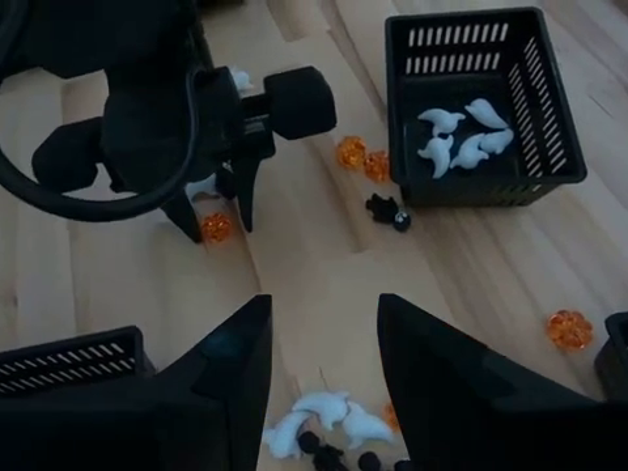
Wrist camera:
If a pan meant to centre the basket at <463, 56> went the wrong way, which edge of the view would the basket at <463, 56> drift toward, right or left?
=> right
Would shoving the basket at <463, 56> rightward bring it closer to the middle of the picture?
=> no
